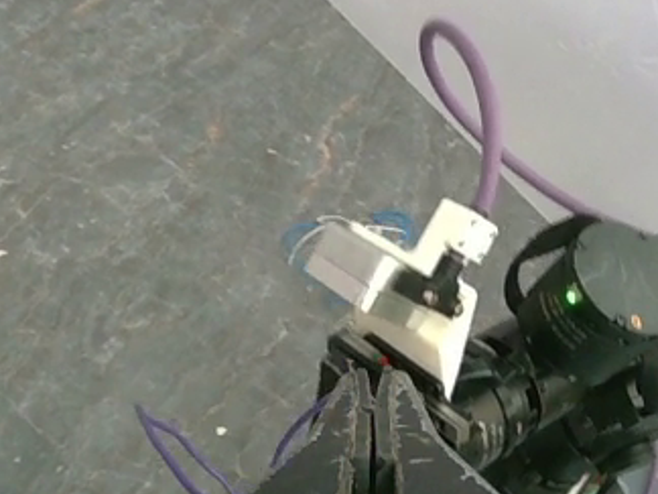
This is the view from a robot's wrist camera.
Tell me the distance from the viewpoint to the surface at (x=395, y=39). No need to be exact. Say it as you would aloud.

Ninety-three centimetres

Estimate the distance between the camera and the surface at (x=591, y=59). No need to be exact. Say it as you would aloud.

Eighty-one centimetres

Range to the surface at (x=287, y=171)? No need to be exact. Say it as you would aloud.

Seventy-five centimetres

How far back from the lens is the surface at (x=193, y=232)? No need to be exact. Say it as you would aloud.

Sixty-seven centimetres

